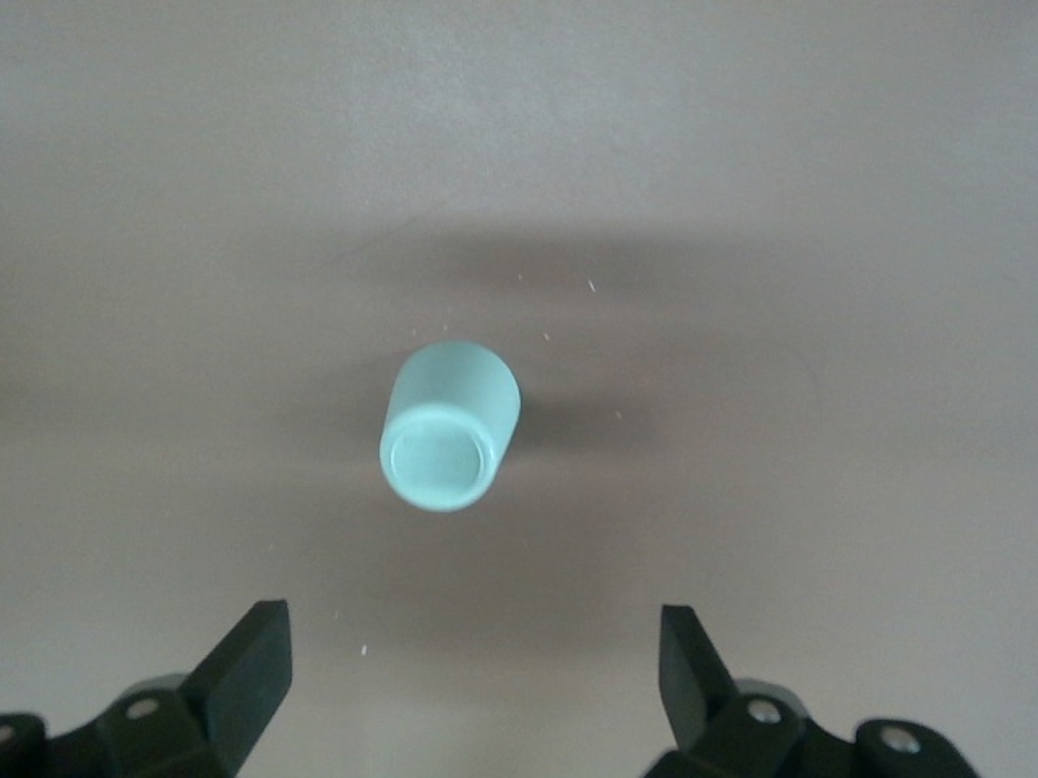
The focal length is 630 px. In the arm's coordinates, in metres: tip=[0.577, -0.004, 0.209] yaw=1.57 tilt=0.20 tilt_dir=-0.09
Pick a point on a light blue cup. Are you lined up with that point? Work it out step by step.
Light blue cup: at (451, 414)
Going straight down, the gripper lands at: (505, 397)
Offset right in the picture ≈ -0.024 m
Offset up in the picture ≈ 0.008 m, ignoring height (the point only appears below the landing spot because of the viewpoint)
Picture right, in the arm's axes = (cos(yaw), sin(yaw)) = (cos(1.57), sin(1.57)) = (0.001, 1.000)
Picture up, in the arm's axes = (-sin(yaw), cos(yaw)) = (-1.000, 0.001)
Move = offset right × picture right + offset up × picture up = -0.024 × (0.001, 1.000) + 0.008 × (-1.000, 0.001) = (-0.008, -0.024) m
New position = tip + move = (0.577, -0.004) + (-0.008, -0.024) = (0.569, -0.028) m
Distance to move = √((-0.008)² + (-0.024)²) = 0.025 m
Lined up (within 0.02 m)? 0.025 ≥ 0.02, so no
